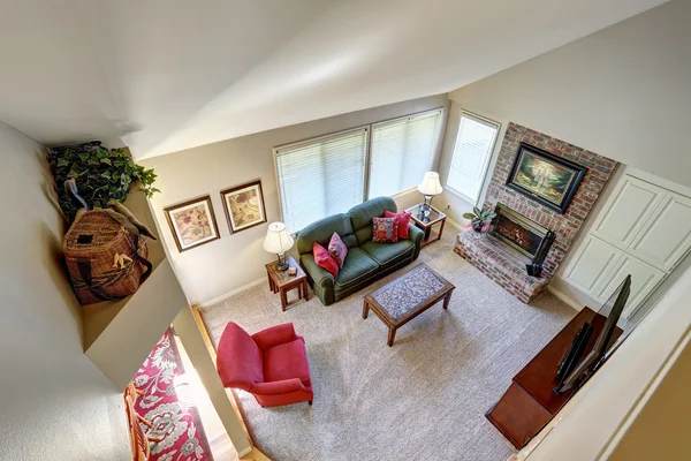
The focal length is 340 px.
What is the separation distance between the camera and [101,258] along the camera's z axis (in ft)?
4.81

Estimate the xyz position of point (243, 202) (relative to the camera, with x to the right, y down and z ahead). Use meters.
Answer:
(-1.27, -0.35, 4.18)

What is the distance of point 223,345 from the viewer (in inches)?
125

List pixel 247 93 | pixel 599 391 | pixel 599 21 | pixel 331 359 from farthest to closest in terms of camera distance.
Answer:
pixel 331 359
pixel 599 21
pixel 247 93
pixel 599 391

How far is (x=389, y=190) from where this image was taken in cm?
569

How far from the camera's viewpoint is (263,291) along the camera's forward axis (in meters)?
4.80

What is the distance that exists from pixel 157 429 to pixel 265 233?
96.3 inches

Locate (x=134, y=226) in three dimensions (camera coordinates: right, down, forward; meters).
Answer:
(-1.08, -0.02, 1.71)

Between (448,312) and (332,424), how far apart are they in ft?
6.85

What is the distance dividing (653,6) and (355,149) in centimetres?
324

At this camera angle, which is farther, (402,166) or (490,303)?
(402,166)

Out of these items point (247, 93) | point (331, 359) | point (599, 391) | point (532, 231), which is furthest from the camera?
point (532, 231)

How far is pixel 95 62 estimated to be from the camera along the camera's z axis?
44.7 inches

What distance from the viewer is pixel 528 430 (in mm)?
3002

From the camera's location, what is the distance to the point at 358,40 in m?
1.71

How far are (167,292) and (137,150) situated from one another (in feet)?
4.59

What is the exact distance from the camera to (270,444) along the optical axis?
3.28 meters

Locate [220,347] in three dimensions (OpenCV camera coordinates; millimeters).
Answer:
(-1176, 1100, 3152)

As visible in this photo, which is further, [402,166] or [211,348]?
[402,166]

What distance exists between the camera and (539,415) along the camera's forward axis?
9.27 feet

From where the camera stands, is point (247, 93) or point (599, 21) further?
point (599, 21)

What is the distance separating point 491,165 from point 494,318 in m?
2.29

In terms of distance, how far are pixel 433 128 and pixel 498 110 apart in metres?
1.09
